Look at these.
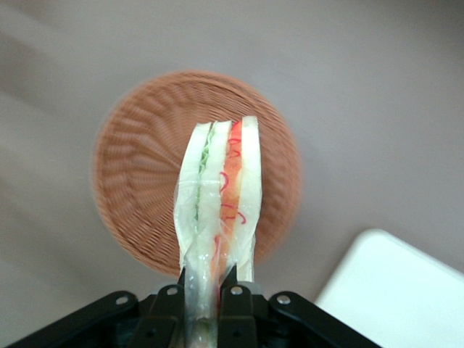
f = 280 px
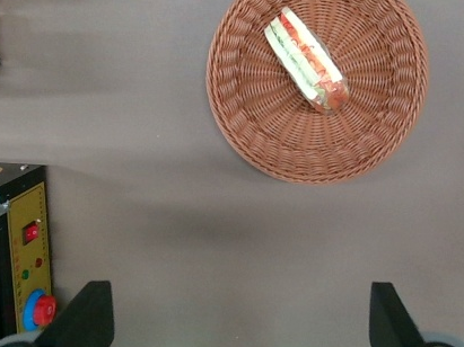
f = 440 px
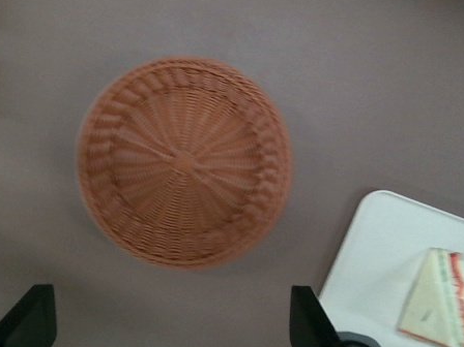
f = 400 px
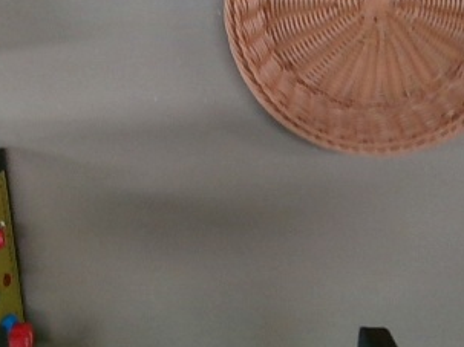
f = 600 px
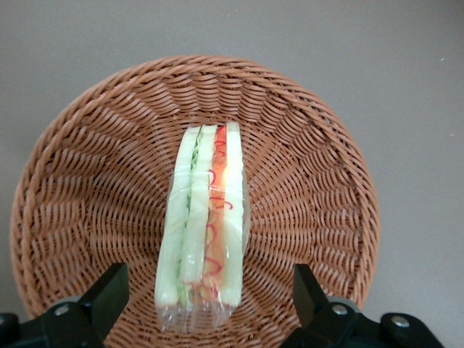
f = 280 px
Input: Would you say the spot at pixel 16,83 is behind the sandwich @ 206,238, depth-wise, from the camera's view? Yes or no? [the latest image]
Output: Yes.
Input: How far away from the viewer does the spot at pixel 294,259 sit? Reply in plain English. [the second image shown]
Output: Roughly 696 millimetres from the viewpoint.
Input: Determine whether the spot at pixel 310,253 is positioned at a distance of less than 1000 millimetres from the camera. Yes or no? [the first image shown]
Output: Yes.
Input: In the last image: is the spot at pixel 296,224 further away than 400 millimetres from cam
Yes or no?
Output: No.
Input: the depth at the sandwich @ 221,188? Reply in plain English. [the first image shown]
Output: Roughly 160 millimetres.
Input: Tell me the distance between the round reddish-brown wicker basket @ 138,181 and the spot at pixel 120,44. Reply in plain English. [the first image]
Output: My estimate is 210 millimetres.
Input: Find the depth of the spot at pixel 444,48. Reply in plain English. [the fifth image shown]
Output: About 289 millimetres from the camera.
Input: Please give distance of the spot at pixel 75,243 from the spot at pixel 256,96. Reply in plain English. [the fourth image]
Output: Somewhere around 279 millimetres.
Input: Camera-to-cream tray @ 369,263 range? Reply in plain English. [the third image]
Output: It's 624 millimetres away.
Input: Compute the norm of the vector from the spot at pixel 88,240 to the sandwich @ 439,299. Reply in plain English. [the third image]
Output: About 537 millimetres apart.
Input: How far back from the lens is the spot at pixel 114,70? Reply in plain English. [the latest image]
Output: It's 258 millimetres away.
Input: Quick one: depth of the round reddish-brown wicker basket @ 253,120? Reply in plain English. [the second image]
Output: Roughly 627 millimetres from the viewpoint.
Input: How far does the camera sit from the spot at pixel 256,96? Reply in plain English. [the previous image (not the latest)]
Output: Roughly 575 millimetres from the viewpoint.
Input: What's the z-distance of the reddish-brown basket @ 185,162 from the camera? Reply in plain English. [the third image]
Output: The camera is 583 millimetres from the reddish-brown basket @ 185,162.
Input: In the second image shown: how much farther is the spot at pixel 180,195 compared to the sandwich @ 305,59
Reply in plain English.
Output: The spot at pixel 180,195 is 169 millimetres farther back.
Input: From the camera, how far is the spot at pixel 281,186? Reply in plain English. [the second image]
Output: It's about 666 millimetres away.
